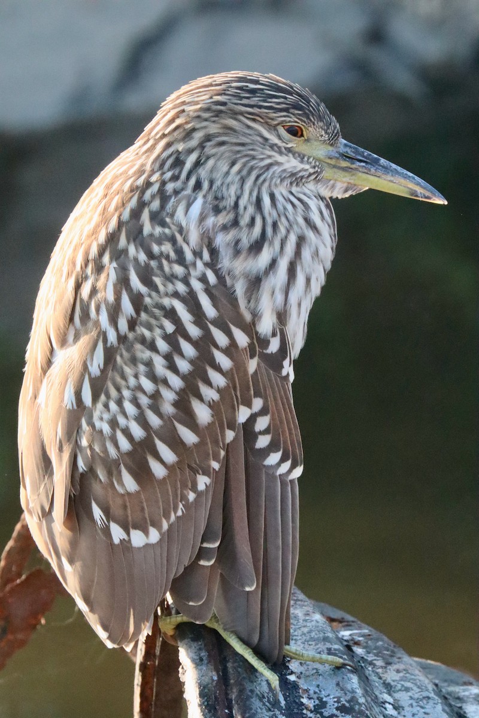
Would a 30 cm slot accommodate the juvenile black-crowned night heron widthwise? (yes/no)
Answer: yes
